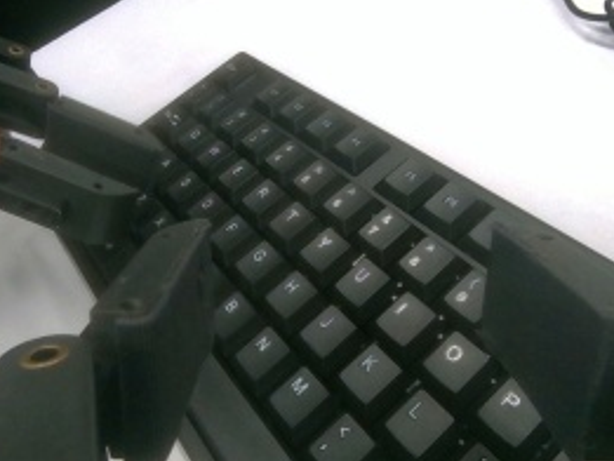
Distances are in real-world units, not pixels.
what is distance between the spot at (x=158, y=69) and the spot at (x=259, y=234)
180 millimetres or so.
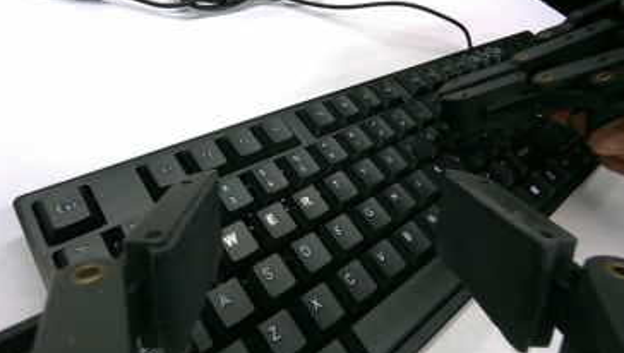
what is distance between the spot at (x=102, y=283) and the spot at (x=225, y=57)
204 millimetres or so.
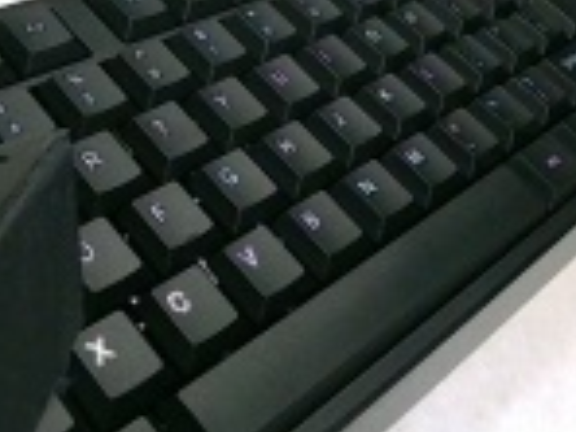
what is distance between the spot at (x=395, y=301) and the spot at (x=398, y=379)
17 millimetres or so.
